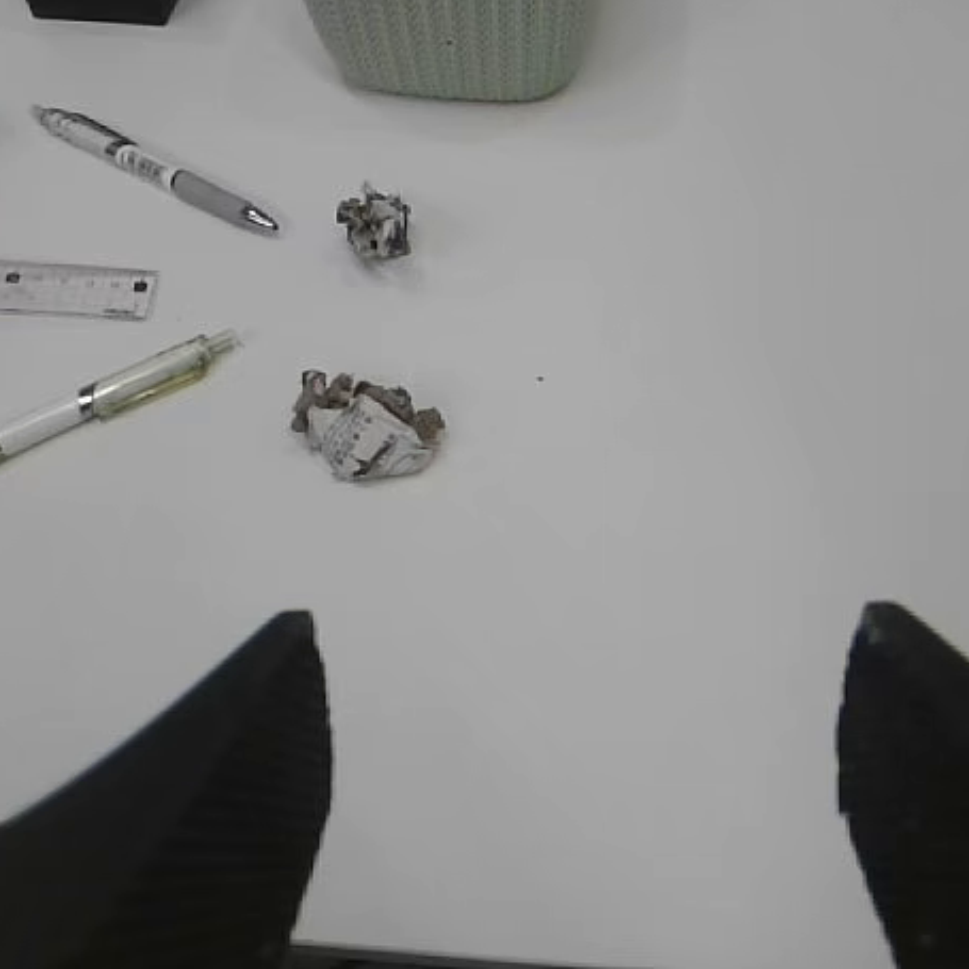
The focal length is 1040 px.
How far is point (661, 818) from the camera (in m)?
0.32
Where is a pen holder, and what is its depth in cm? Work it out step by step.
Location: (446, 22)
Edge pixels: (316, 24), (586, 24)
Span in the image = 586 - 316 = 270 px
Actual span ≈ 12.7 cm
Depth = focal length × actual span / span in the image = 1040 × 12.7 / 270 = 48.9 cm
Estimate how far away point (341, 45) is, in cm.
50.2
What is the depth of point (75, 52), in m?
0.54
